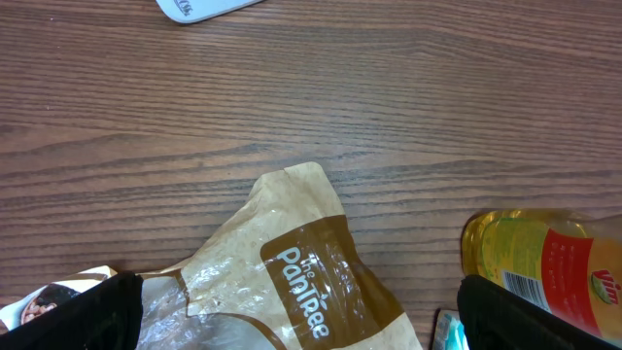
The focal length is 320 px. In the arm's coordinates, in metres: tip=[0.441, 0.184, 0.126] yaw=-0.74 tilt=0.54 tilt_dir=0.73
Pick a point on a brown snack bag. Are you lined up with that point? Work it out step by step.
Brown snack bag: at (279, 290)
Where the gripper would land: (300, 250)
Offset right in the image ≈ -0.012 m
Offset up in the image ≈ -0.021 m
Image right, in the arm's axes = (cos(yaw), sin(yaw)) = (cos(-0.74), sin(-0.74)) = (0.738, -0.674)
Image up, in the arm's axes = (-sin(yaw), cos(yaw)) = (0.674, 0.738)
Move = offset right × image right + offset up × image up = -0.012 × (0.738, -0.674) + (-0.021) × (0.674, 0.738) = (-0.023, -0.007) m
Target = tip + move = (0.441, 0.184) + (-0.023, -0.007) = (0.418, 0.177) m
Distance to move = √((-0.023)² + (-0.007)²) = 0.024 m
Lined up (within 0.02 m)? 0.024 ≥ 0.02, so no
